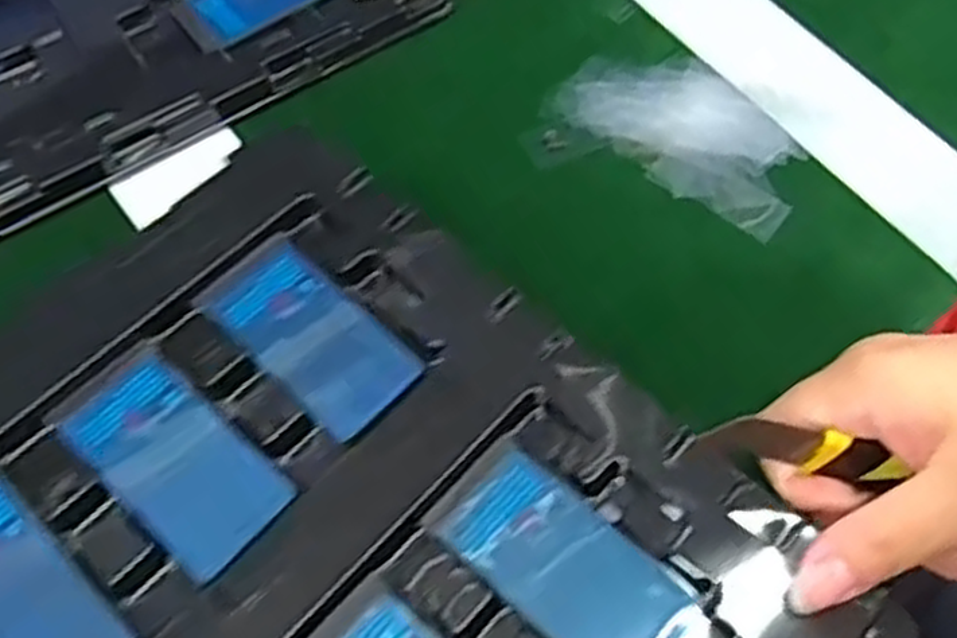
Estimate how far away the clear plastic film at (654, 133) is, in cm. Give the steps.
Endpoints: (540, 117), (792, 209)
Physical size ≈ 11.7 cm
Size in pixels = √((792 − 540)² + (209 − 117)²) = 268 px
Focal length ≈ 960 px
Distance = focal length × physical size ÷ size in pixels = 960 × 11.7 ÷ 268 = 41.9 cm
